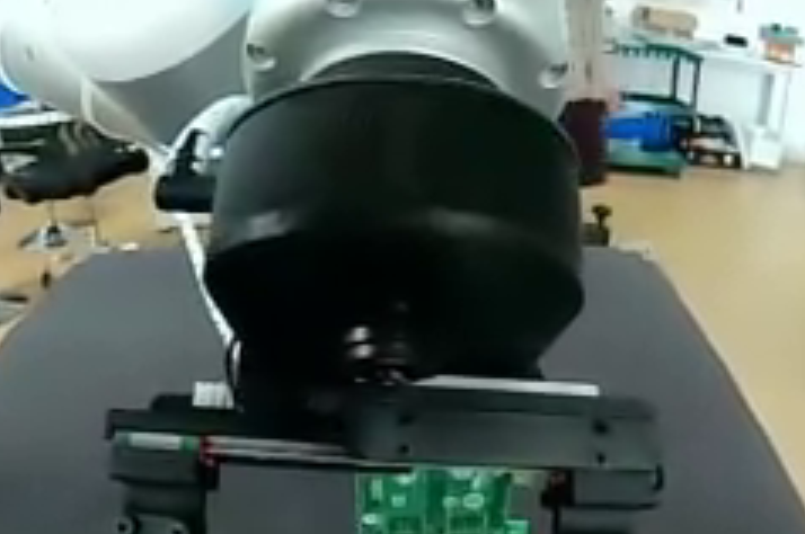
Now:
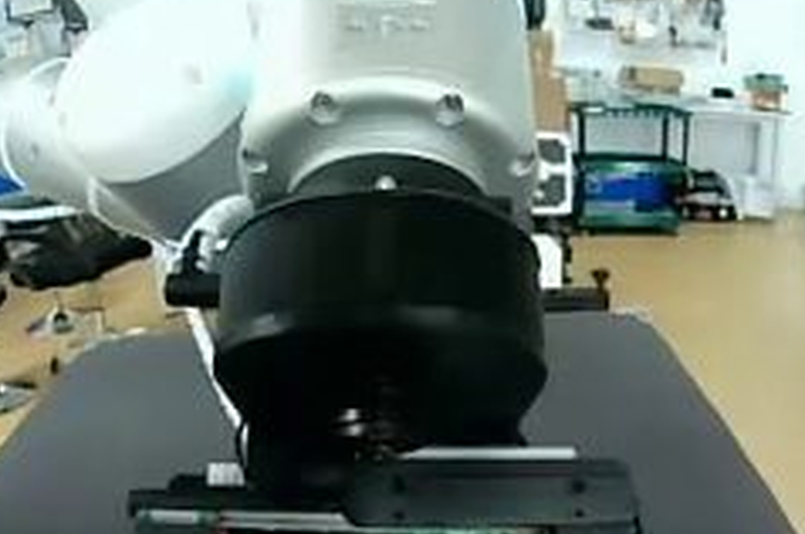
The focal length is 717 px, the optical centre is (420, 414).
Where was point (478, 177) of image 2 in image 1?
[505, 85]
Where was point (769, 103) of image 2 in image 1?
[783, 55]
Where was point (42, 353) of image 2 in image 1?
[33, 267]
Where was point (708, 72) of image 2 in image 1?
[723, 19]
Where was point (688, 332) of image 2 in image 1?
[690, 275]
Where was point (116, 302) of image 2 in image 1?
[110, 217]
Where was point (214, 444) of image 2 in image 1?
[203, 362]
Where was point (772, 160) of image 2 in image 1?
[782, 112]
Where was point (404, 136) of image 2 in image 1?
[427, 36]
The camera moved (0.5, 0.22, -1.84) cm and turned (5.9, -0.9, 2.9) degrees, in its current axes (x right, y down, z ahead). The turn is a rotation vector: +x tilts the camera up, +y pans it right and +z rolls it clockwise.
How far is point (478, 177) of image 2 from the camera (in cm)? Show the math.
Match in image 1: (505, 85)
Lens distortion: too large to triangulate
Estimated depth ≈ 19.5 cm
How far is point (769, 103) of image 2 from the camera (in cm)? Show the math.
Match in image 1: (783, 55)
Lens distortion: too large to triangulate
Estimated depth ≈ 381.2 cm
